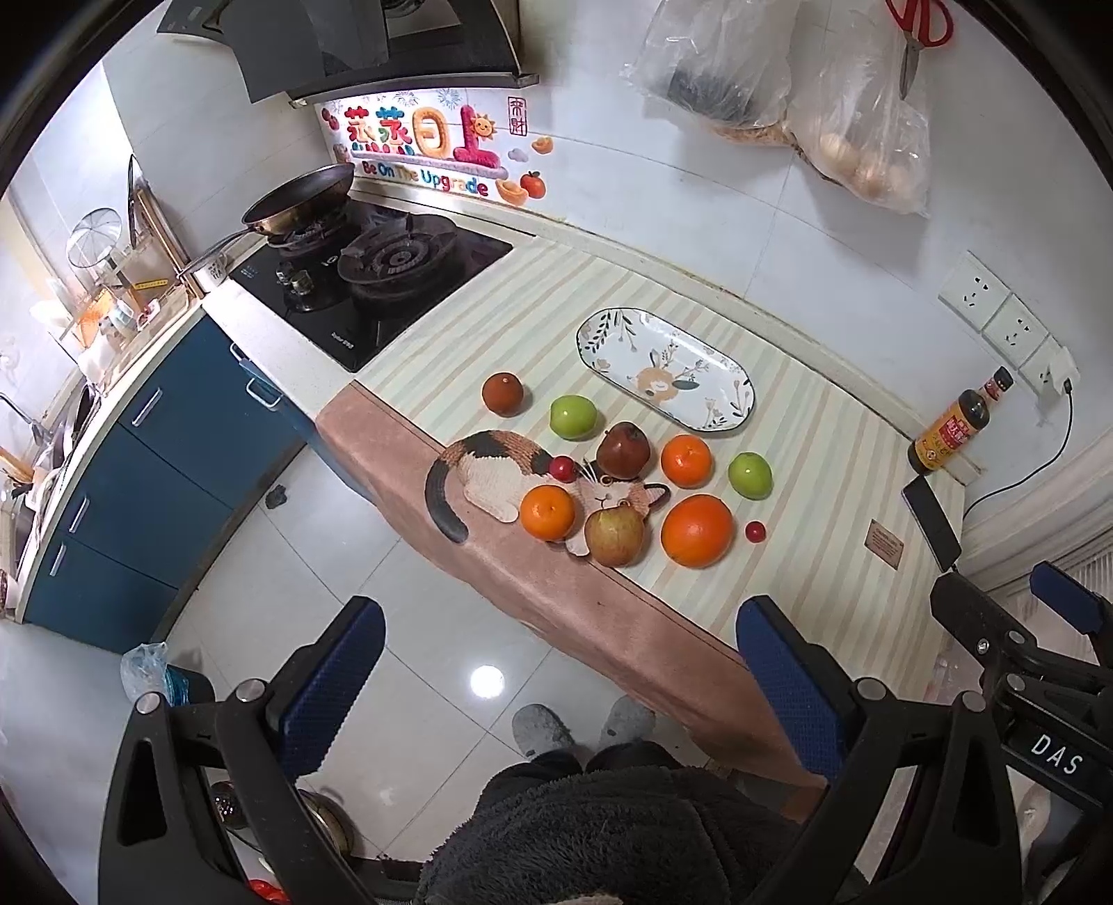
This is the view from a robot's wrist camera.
Looking at the brown fruit seen at (624, 450), how wide is it, in mm? Roughly is fine.
Answer:
60
Of the pan seen at (318, 184) and the apple seen at (751, 475), which one is farther from the camera?
Answer:
pan
Give me the direct distance from the brown fruit seen at (624, 450) to the pan seen at (318, 184). (in mm) Roughly is fine.
Answer:
1060
Which one is deeper in the image, the brown fruit seen at (624, 450) or the oval patterned plate seen at (643, 353)?
Answer:
oval patterned plate
